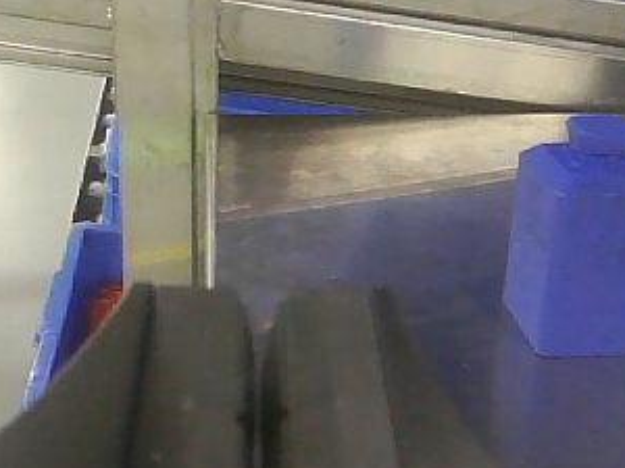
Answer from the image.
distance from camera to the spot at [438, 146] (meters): 0.614
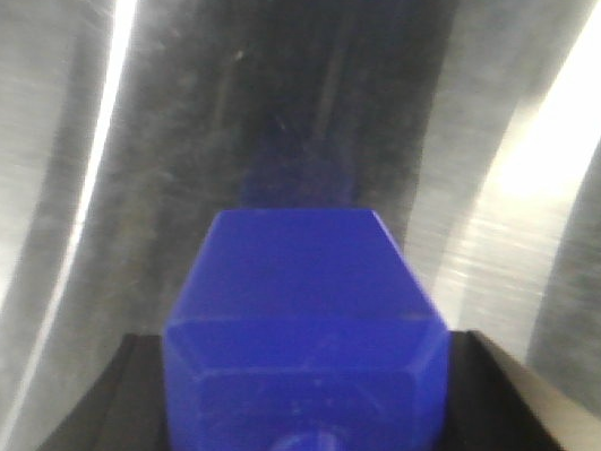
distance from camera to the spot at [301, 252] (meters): 0.104
